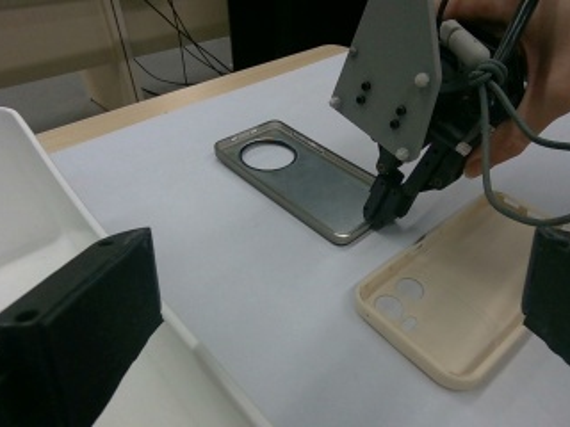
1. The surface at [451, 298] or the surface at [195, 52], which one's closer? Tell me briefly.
The surface at [451, 298] is closest.
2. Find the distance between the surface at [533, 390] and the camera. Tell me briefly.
Estimated at 19.0cm.
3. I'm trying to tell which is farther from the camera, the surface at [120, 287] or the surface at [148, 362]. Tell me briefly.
The surface at [148, 362] is more distant.
